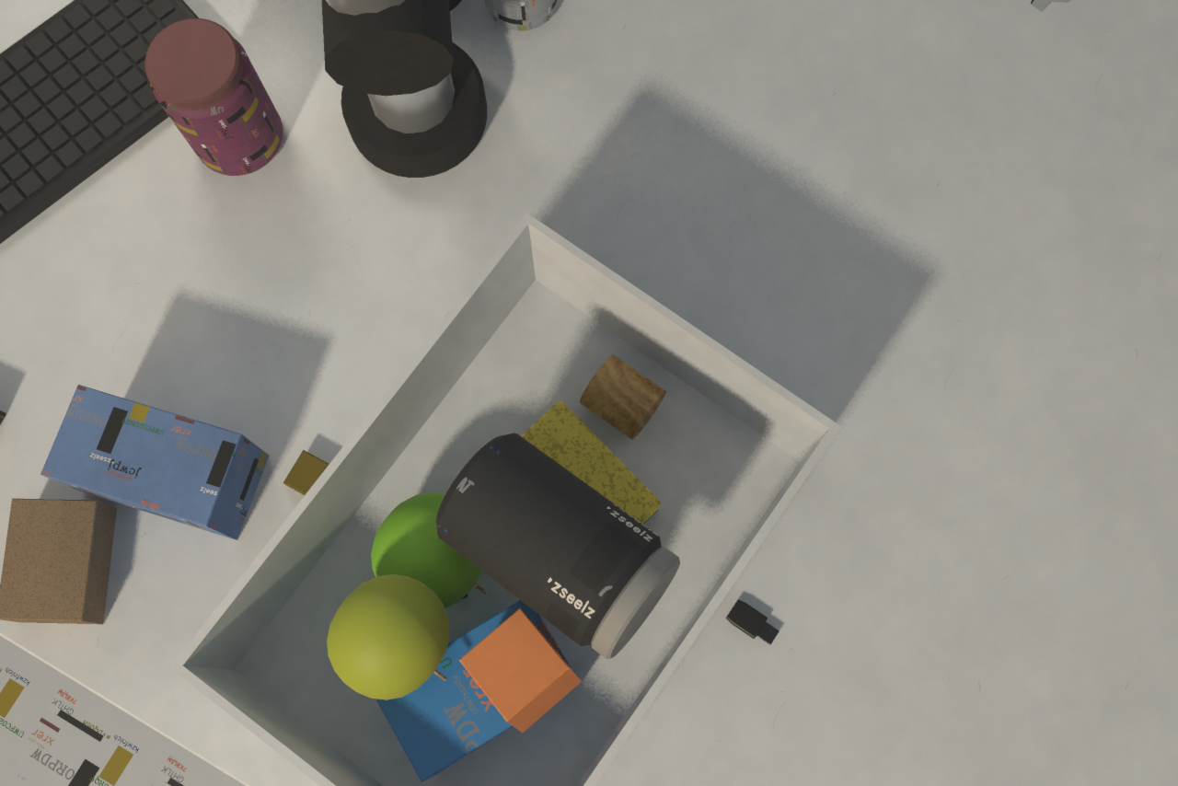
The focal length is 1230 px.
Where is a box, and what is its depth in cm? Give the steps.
Position in the image: (156, 462)
Edges: (58, 431), (255, 492)
Span in the image = √((255 − 58)² + (492 − 431)²) = 206 px
Actual span ≈ 14.2 cm
Distance = focal length × actual span ÷ span in the image = 1230 × 14.2 ÷ 206 = 84.8 cm
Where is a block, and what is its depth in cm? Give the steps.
Position in the image: (520, 671)
Edges: (489, 635), (550, 708)
Span in the image = √((550 − 489)² + (708 − 635)²) = 95 px
Actual span ≈ 6.3 cm
Distance = focal length × actual span ÷ span in the image = 1230 × 6.3 ÷ 95 = 81.6 cm
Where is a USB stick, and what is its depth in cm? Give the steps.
Position in the image: (751, 622)
Edges: (732, 609), (774, 637)
Span in the image = √((774 − 732)² + (637 − 609)²) = 50 px
Actual span ≈ 3.6 cm
Distance = focal length × actual span ÷ span in the image = 1230 × 3.6 ÷ 50 = 88.6 cm
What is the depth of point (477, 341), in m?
0.926
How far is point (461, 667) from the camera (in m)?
0.827
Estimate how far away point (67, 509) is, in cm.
88.5
